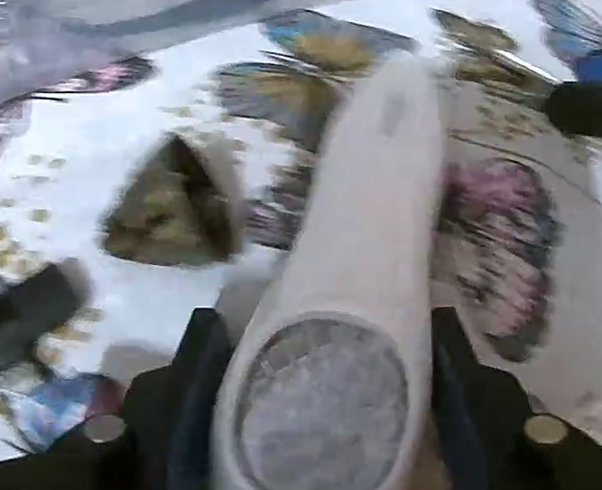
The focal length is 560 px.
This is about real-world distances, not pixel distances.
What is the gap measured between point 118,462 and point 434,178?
100mm

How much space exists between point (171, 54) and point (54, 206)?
0.224 ft

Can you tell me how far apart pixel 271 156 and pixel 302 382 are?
0.081 metres

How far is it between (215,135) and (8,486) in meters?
0.114

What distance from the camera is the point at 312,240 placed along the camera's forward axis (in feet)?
0.381

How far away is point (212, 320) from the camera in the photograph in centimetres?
11.3

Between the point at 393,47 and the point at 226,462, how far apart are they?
156mm

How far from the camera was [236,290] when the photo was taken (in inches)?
5.35

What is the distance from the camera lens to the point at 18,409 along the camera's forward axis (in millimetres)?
114

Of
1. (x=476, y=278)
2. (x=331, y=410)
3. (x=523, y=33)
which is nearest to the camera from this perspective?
(x=331, y=410)

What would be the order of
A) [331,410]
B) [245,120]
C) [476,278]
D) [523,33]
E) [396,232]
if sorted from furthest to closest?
1. [523,33]
2. [245,120]
3. [476,278]
4. [396,232]
5. [331,410]

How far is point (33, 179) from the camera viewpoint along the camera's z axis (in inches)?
5.68

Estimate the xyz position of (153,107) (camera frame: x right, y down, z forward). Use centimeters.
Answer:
(-4.6, -4.2, 16.3)

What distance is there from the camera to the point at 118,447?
0.077 meters

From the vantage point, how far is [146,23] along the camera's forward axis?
0.164 meters

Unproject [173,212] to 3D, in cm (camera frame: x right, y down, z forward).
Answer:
(-2.8, -0.7, 12.1)

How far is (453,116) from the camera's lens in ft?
0.572

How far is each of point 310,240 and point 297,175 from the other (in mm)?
44

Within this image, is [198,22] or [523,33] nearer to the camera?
[198,22]

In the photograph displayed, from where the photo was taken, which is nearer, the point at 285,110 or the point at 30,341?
the point at 30,341

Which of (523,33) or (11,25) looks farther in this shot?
(523,33)

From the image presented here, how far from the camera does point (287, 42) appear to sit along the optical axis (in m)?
0.185

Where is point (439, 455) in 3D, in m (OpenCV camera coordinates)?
(0.031, 0.049, 0.118)
